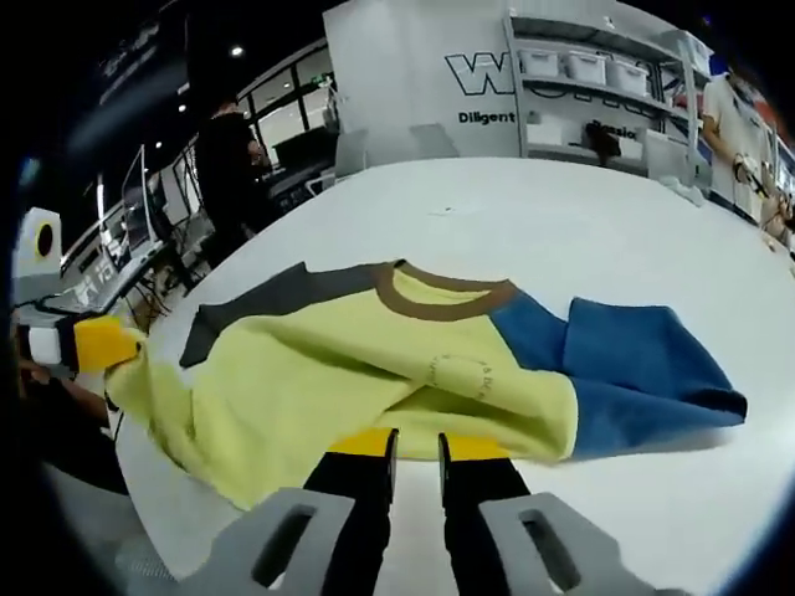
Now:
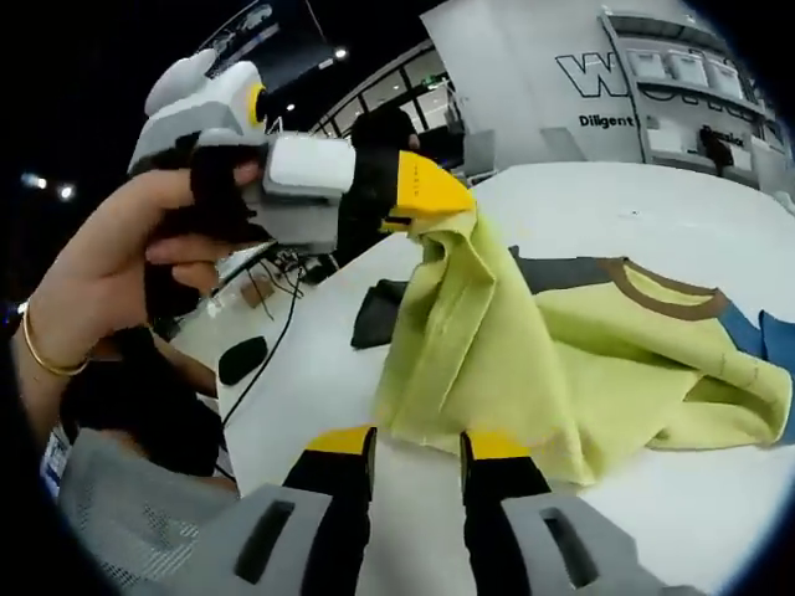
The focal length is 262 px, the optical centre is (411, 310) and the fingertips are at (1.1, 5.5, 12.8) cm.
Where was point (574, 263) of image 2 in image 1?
[348, 273]
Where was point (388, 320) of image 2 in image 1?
[204, 343]
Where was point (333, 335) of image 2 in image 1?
[172, 358]
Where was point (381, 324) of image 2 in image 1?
[200, 346]
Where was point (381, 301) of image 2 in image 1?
[201, 324]
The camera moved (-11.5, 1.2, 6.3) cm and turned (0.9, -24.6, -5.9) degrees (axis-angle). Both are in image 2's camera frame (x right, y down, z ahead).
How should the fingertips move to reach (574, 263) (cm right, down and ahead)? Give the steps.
In image 1: (348, 273)
Lens distortion: too large to triangulate
Depth: about 24.5 cm
Right of the camera: about 17.9 cm
Down from the camera: about -5.2 cm
From the fingertips = (right, down, depth) - fingertips = (17.9, -5.2, 24.5) - (1.1, 5.5, 12.8) = (16.8, -10.7, 11.7) cm
Would closing now pinch that exact spot? no
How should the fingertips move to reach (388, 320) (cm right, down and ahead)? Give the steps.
In image 1: (204, 343)
Lens distortion: too large to triangulate
Depth: about 27.8 cm
Right of the camera = (x - centre x) * depth / focal length = (388 - 411) * 27.8 / 262 = -2.4 cm
Down from the camera = (y - centre y) * depth / focal length = (320 - 310) * 27.8 / 262 = 1.1 cm
From the fingertips = (right, down, depth) - fingertips = (-2.4, 1.1, 27.8) - (1.1, 5.5, 12.8) = (-3.5, -4.4, 15.0) cm
Would closing now pinch that exact spot? no
